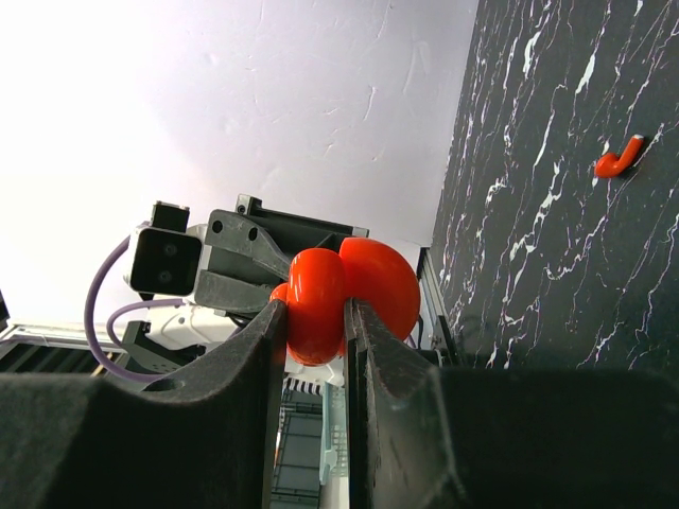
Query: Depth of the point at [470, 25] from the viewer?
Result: ~0.636m.
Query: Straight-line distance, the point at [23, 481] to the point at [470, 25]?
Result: ~0.747m.
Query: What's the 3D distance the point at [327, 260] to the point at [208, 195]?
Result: ~0.712m.
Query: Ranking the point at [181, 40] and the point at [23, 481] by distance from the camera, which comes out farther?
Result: The point at [181, 40].
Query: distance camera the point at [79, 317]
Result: ~0.944m.
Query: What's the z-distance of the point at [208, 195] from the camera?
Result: ~0.798m.
